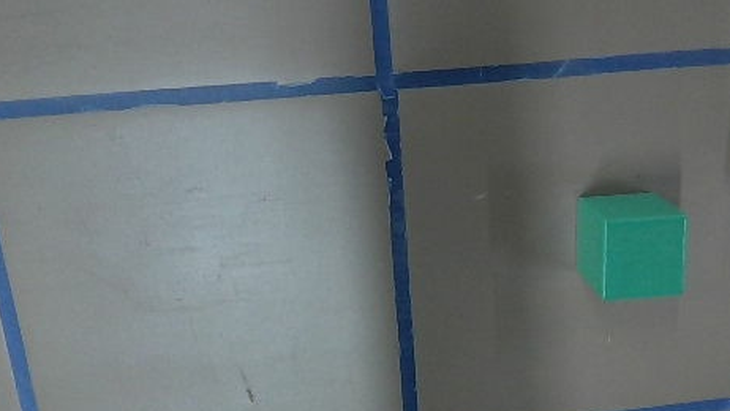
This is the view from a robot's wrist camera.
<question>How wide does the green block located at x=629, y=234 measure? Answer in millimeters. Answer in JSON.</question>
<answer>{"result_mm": 62}</answer>
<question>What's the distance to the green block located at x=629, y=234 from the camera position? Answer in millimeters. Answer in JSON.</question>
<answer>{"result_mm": 409}</answer>
